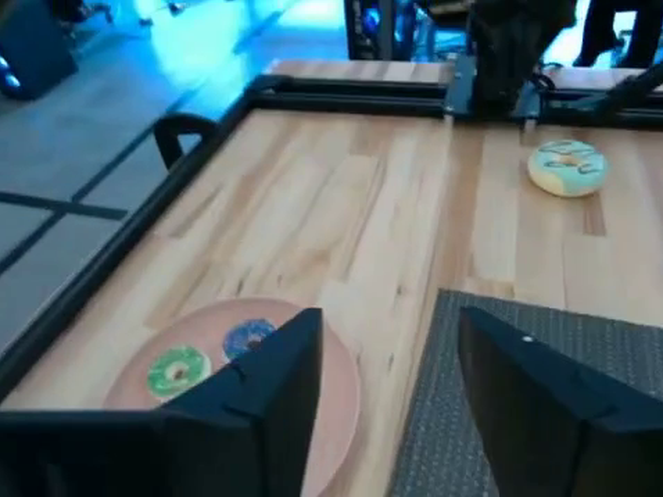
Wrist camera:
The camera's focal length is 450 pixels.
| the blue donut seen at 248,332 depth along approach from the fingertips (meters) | 0.234 |
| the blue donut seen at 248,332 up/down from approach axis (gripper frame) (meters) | down 0.136 |
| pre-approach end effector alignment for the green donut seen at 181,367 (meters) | left 0.147, down 0.151 |
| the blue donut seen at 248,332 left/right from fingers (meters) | left 0.098 |
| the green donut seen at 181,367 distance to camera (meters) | 0.355 |
